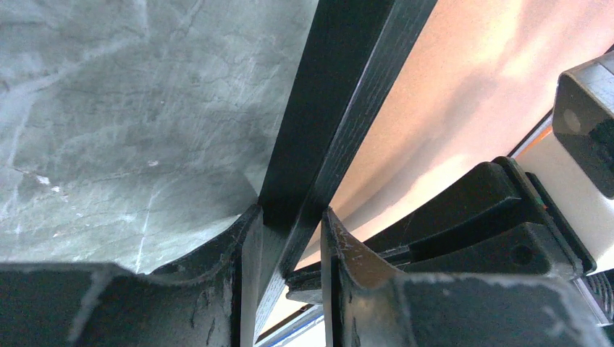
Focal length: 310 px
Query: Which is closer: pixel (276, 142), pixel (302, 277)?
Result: Pixel (276, 142)
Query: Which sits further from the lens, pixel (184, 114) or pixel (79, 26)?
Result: Pixel (184, 114)
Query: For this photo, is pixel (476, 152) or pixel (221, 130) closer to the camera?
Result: Pixel (221, 130)
